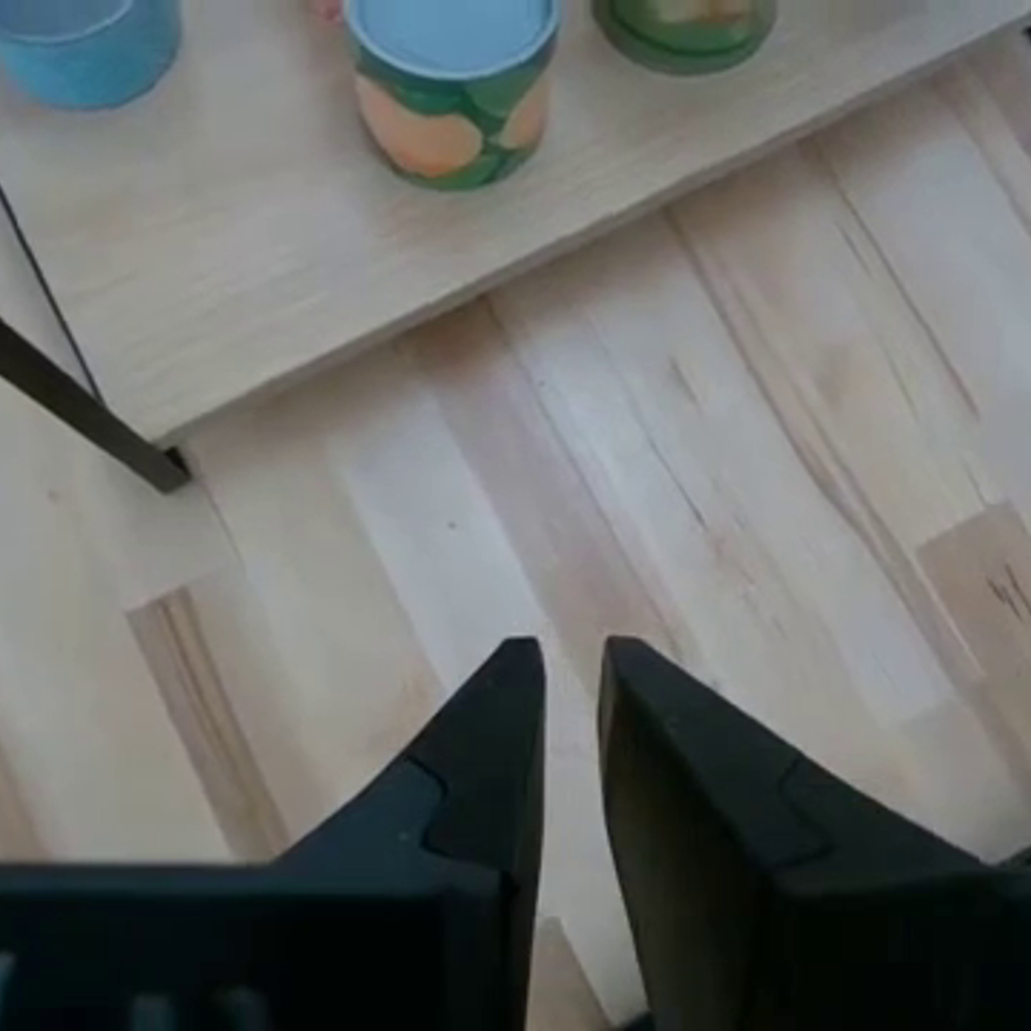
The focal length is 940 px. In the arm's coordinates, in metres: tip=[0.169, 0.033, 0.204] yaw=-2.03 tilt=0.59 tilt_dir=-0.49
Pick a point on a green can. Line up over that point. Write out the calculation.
Green can: pixel (453, 55)
Spot straight below the gripper: (507, 722)
Error right in the picture ~ -0.018 m
Error up in the picture ~ 0.179 m
Picture right, in the arm's axes = (cos(yaw), sin(yaw)) = (cos(-2.03), sin(-2.03)) = (-0.443, -0.896)
Picture up, in the arm's axes = (-sin(yaw), cos(yaw)) = (0.896, -0.443)
Move = error right * picture right + error up * picture up = -0.018 * (-0.443, -0.896) + 0.179 * (0.896, -0.443) = (0.168, -0.063) m
New position = tip + move = (0.169, 0.033) + (0.168, -0.063) = (0.337, -0.030) m
Length of the move = sqrt(0.168**2 + (-0.063)**2) = 0.179 m
Lined up to begin with (within 0.02 m)? 0.179 >= 0.02, so no
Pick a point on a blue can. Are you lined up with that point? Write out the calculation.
Blue can: pixel (84, 52)
Spot straight below the gripper: (507, 722)
Error right in the picture ~ -0.135 m
Error up in the picture ~ 0.202 m
Picture right, in the arm's axes = (cos(yaw), sin(yaw)) = (cos(-2.03), sin(-2.03)) = (-0.443, -0.896)
Picture up, in the arm's axes = (-sin(yaw), cos(yaw)) = (0.896, -0.443)
Move = error right * picture right + error up * picture up = -0.135 * (-0.443, -0.896) + 0.202 * (0.896, -0.443) = (0.241, 0.031) m
New position = tip + move = (0.169, 0.033) + (0.241, 0.031) = (0.410, 0.064) m
Length of the move = sqrt(0.241**2 + 0.031**2) = 0.243 m
Lined up (within 0.02 m)? 0.243 >= 0.02, so no
